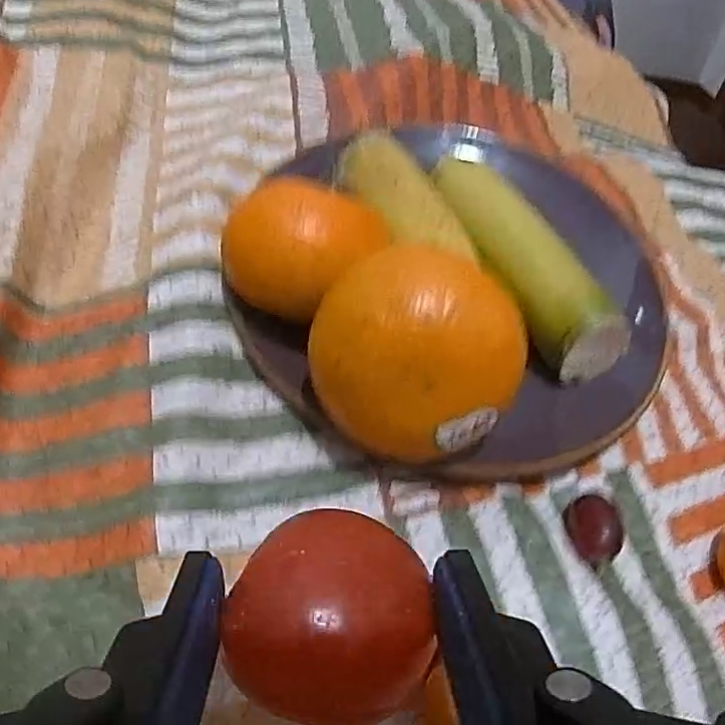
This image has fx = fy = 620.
Suppose the large round orange at (416, 341) was accidentally set down in the small orange at (293, 233)'s spot. To return it, should it go right or left in this view?
right
When shrinking the frame from the right edge only, which survives the crop longest, the large round orange at (416, 341) or the small orange at (293, 233)?
the small orange
